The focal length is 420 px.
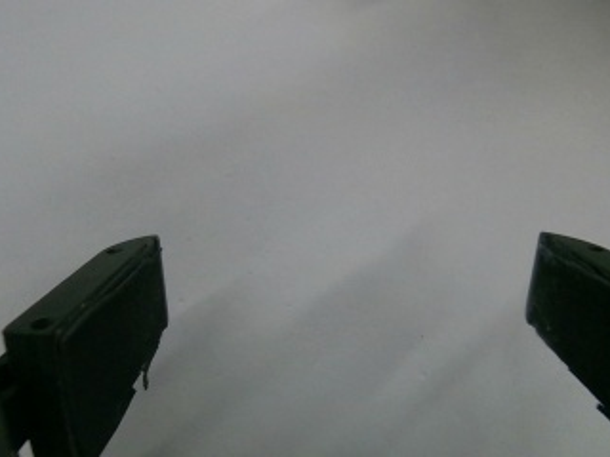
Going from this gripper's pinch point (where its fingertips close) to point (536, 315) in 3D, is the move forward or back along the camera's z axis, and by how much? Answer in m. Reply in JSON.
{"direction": "back", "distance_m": 0.023}

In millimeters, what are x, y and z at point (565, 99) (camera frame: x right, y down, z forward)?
(113, -56, 178)

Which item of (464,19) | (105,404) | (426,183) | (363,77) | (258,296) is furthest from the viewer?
(464,19)

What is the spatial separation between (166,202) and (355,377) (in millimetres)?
81

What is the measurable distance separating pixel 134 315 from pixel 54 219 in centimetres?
7.5

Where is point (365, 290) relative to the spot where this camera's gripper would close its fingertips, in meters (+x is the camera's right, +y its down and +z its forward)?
(0.009, 0.012, 0.015)

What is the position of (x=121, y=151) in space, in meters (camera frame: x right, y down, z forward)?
(-0.065, -0.027, 0.145)

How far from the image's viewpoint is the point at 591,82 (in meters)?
0.185

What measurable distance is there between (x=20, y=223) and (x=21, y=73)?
2.71 inches

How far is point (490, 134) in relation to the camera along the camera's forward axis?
0.540ft

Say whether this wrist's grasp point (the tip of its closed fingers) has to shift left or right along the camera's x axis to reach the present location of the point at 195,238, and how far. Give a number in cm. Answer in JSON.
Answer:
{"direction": "left", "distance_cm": 4.4}

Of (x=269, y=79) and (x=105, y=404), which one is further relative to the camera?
(x=269, y=79)

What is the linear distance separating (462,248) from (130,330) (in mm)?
106

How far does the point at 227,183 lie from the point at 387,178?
0.057m

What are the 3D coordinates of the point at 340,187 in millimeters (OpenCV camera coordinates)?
(12, -14, 146)

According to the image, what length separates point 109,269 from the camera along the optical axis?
73 mm

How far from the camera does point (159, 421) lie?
10.6 cm

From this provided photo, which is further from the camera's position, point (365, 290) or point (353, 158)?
point (353, 158)

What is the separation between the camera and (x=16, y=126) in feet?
0.482

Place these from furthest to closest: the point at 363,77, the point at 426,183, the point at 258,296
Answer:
the point at 363,77 → the point at 426,183 → the point at 258,296

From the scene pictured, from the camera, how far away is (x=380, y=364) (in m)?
0.118

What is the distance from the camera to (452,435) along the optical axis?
111mm

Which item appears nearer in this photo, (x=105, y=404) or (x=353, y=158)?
(x=105, y=404)

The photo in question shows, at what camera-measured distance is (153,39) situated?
0.571ft

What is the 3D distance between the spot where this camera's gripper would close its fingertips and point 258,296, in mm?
29

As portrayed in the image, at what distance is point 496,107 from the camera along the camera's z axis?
0.565 ft
